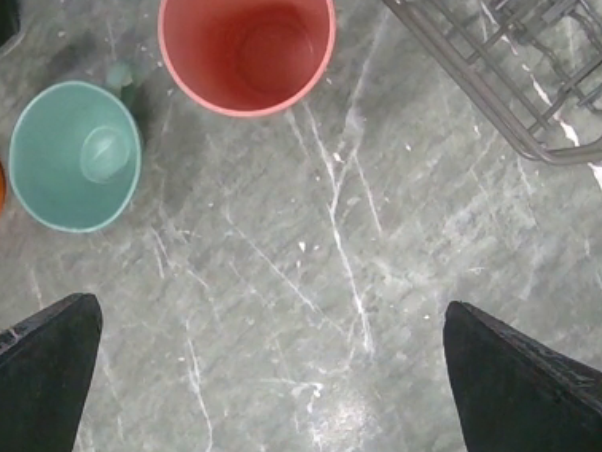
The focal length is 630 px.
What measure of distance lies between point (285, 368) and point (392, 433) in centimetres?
9.3

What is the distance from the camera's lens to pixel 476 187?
1.425 feet

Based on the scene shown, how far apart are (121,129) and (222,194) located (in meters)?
0.085

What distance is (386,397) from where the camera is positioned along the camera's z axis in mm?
461

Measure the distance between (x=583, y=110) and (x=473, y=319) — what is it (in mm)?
339

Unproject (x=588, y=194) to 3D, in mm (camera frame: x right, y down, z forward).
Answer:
(195, -21, 431)

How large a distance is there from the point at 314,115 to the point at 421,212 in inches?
3.95

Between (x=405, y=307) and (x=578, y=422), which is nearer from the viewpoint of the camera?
(x=578, y=422)

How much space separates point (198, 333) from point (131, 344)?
0.174 ft

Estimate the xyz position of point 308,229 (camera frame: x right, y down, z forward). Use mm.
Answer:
(5, 3, 446)

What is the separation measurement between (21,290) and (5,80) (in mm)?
157

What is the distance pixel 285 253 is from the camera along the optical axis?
449 mm

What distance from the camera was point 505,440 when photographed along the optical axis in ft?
0.381

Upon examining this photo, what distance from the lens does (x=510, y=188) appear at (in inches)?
17.06

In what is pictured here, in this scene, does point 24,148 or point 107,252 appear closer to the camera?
point 24,148

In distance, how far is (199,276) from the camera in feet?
1.494

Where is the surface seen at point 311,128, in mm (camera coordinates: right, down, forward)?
(7, -68, 435)

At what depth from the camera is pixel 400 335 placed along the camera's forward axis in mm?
453

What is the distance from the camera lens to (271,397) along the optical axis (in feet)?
1.529

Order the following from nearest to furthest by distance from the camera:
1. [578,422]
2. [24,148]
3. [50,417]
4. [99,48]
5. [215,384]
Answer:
[578,422], [50,417], [24,148], [99,48], [215,384]

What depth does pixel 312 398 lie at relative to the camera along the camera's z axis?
1.523ft

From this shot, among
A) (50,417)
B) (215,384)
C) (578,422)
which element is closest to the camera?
(578,422)

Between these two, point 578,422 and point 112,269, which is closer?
point 578,422
